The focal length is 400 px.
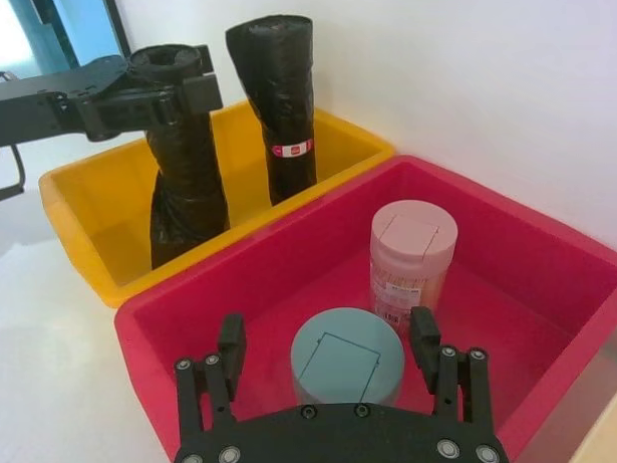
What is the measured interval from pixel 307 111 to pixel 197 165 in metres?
0.092

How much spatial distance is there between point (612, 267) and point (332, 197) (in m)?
0.170

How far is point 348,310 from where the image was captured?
184mm

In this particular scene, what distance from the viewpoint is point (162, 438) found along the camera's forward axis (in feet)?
0.521

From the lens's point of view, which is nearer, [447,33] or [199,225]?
[447,33]

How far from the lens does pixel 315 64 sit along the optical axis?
13.99 inches

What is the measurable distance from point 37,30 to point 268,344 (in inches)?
58.60

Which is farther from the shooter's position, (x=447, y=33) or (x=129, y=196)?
(x=129, y=196)

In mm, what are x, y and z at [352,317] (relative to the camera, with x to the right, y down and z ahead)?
(20, 40, 181)

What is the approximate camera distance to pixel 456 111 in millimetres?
269

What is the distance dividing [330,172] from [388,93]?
0.312 ft

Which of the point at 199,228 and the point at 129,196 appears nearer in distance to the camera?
the point at 199,228

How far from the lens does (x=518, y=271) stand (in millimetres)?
264

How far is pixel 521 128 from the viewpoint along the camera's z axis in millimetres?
240

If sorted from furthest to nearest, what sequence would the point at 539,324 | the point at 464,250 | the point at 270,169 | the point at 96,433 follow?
the point at 270,169, the point at 464,250, the point at 539,324, the point at 96,433

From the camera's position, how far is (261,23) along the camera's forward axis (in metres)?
0.264

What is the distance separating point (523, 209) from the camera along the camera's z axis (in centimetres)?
25.6

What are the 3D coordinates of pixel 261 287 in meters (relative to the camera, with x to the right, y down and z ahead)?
(-0.032, 0.038, 0.267)

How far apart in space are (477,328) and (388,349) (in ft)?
0.406

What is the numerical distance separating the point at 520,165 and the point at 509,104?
0.128ft

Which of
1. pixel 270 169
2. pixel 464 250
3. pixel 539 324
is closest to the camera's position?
pixel 539 324

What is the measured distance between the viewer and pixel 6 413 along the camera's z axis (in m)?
0.248

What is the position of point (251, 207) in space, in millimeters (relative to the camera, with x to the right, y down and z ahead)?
(-56, -23, 384)
